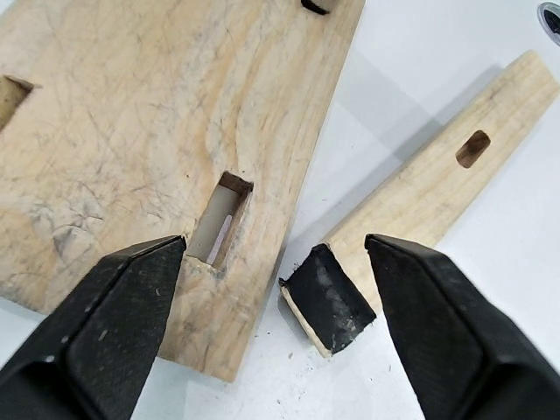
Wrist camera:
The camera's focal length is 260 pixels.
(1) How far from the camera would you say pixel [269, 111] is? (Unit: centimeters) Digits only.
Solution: 12.6
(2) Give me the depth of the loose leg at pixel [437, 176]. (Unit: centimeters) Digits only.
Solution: 13.2
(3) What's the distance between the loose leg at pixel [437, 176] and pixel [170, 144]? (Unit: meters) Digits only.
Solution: 0.127
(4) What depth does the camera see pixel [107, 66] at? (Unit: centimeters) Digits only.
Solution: 11.4
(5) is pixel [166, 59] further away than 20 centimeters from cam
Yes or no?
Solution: no
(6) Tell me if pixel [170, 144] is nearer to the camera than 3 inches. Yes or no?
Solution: no
